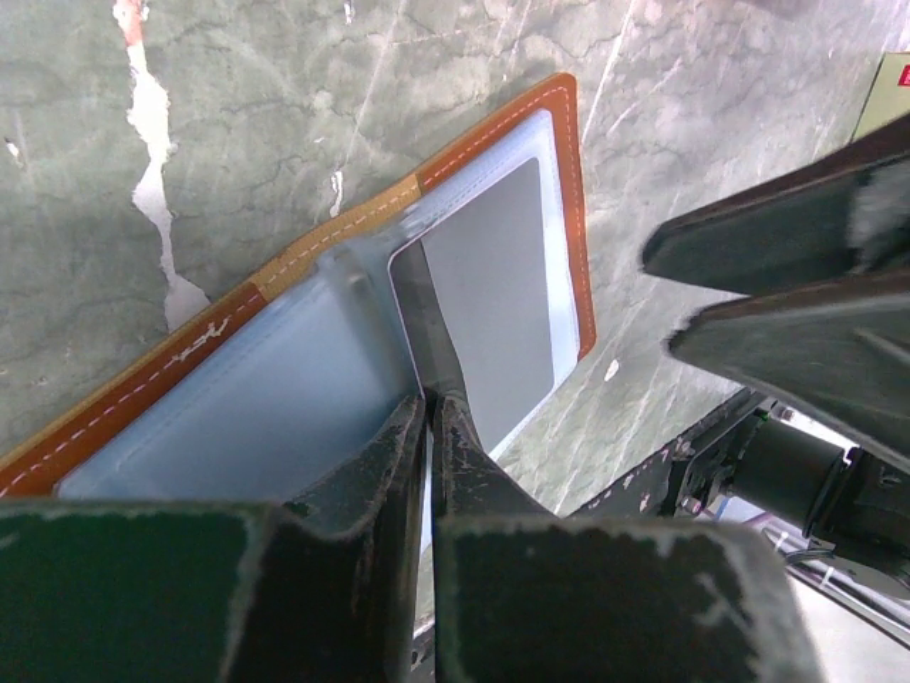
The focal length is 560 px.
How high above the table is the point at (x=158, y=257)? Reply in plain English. It's 0 mm up.
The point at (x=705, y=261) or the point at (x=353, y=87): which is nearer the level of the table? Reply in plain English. The point at (x=353, y=87) is lower.
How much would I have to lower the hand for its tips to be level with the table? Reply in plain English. The tips are 16 mm up.
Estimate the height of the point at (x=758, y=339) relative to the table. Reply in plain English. It's 73 mm up.
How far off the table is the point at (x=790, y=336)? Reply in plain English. It's 78 mm up.
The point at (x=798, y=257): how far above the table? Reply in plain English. Its height is 66 mm.
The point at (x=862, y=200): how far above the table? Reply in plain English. Its height is 76 mm.
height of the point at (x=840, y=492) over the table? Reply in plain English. It's 78 mm up.
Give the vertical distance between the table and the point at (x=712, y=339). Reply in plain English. Its height is 65 mm.
